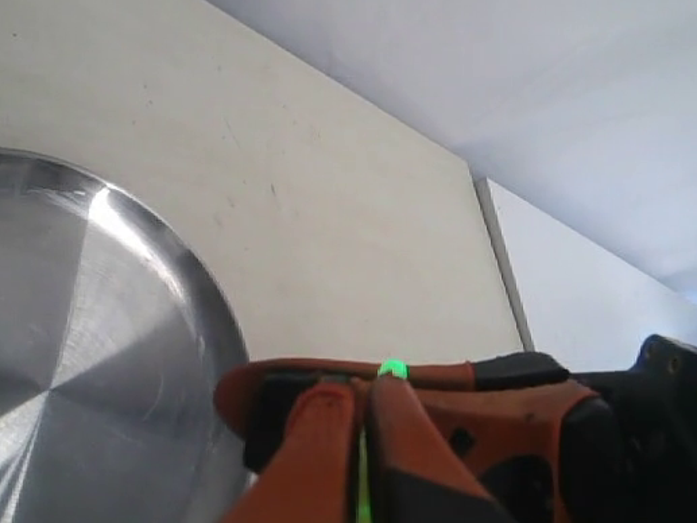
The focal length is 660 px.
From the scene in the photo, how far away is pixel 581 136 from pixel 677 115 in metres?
0.115

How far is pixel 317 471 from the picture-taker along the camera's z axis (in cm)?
8.5

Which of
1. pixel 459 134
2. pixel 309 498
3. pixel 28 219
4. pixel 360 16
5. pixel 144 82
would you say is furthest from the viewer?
pixel 459 134

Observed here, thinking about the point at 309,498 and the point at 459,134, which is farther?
the point at 459,134

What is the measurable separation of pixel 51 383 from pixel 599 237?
94.1 cm

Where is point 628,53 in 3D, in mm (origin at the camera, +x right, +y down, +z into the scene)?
(295, -219, 697)

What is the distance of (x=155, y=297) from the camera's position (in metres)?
0.383

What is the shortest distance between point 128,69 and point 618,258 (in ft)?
3.089

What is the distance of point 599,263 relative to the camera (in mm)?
1074

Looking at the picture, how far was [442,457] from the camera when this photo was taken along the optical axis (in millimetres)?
89

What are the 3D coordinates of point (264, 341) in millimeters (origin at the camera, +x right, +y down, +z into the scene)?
(-57, 55, 456)

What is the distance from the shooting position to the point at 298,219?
0.539 m

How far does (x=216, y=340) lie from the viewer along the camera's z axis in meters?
0.399

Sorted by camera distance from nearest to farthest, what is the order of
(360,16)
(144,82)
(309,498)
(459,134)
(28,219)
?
(309,498)
(28,219)
(144,82)
(360,16)
(459,134)

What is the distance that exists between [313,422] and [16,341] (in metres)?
0.275

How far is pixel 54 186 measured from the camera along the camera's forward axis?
0.362m

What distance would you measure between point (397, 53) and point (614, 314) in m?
0.600

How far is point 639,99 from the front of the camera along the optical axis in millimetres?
770

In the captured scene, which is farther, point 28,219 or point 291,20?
point 291,20

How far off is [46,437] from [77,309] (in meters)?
0.068

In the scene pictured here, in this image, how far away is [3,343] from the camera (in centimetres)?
32.0

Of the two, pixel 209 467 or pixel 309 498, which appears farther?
pixel 209 467

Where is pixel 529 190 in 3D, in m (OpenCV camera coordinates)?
(0.249, -0.098, 0.914)
